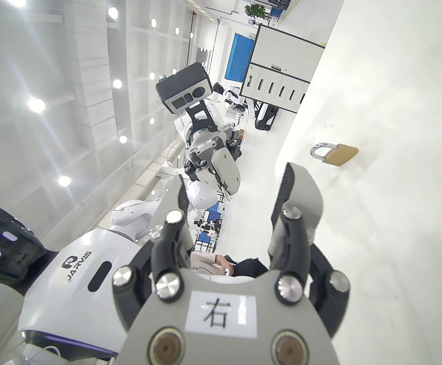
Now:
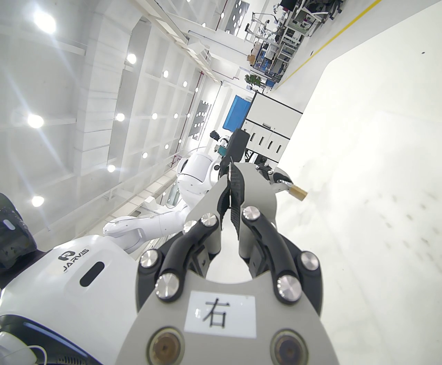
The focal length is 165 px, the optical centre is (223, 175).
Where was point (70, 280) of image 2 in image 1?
[77, 288]
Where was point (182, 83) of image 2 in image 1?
[173, 30]
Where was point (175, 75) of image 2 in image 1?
[165, 22]
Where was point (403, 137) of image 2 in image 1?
out of view
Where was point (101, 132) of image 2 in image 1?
[103, 104]
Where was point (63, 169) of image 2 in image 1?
[78, 147]
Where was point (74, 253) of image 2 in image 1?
[76, 258]
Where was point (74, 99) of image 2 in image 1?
[65, 74]
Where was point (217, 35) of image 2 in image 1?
out of view
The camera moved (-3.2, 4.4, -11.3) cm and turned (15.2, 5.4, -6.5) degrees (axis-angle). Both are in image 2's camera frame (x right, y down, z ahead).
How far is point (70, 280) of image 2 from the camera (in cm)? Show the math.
Match in image 1: (77, 288)
Lens distortion: too large to triangulate
Estimated depth: about 33.3 cm
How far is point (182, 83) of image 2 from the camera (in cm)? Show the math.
Match in image 1: (173, 30)
Lens distortion: too large to triangulate
Estimated depth: about 545.0 cm
